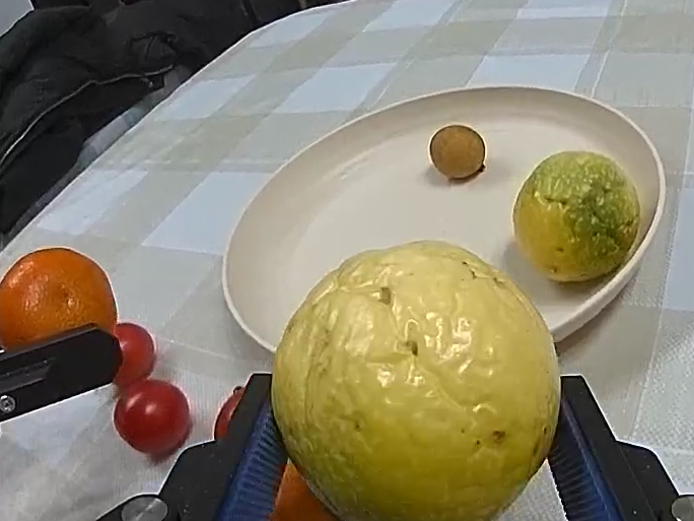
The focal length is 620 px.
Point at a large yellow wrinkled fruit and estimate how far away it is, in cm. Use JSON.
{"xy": [418, 388], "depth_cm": 9.6}
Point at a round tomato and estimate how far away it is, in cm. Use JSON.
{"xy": [153, 410], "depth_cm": 22.7}
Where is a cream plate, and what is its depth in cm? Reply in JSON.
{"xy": [356, 191], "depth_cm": 34.7}
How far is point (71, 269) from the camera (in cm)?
18.7
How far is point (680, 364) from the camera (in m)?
0.210
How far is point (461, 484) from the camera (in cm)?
9.5
